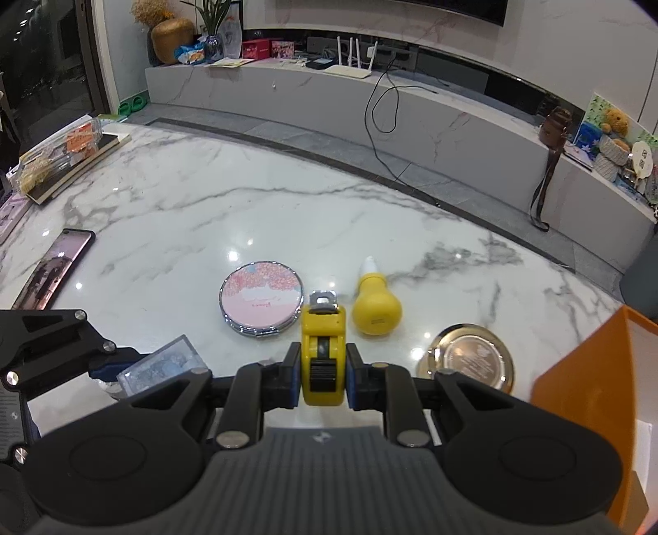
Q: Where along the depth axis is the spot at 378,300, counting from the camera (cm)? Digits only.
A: 21.4
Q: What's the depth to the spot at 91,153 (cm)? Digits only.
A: 38.8
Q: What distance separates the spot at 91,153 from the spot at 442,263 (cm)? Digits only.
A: 56.8
